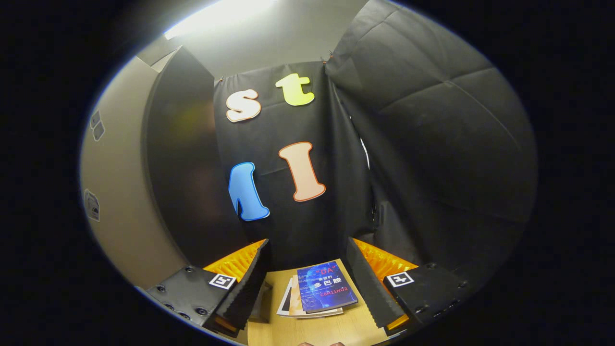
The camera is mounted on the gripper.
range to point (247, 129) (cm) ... 70
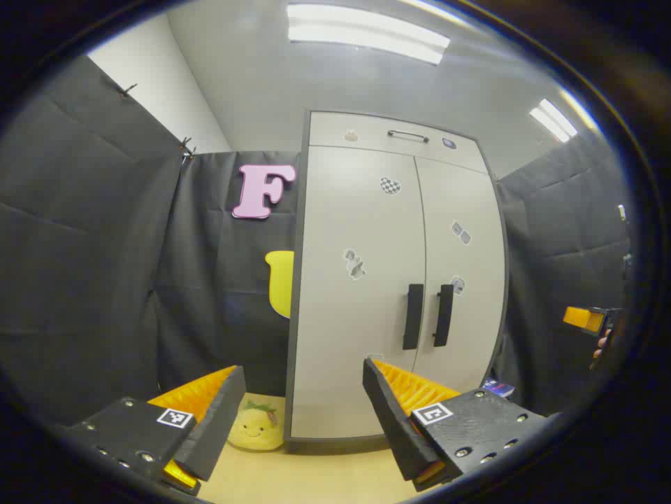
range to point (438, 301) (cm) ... 45
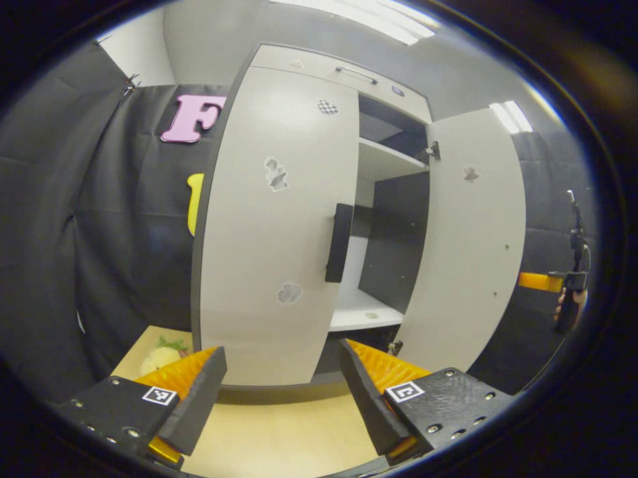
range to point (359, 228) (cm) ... 74
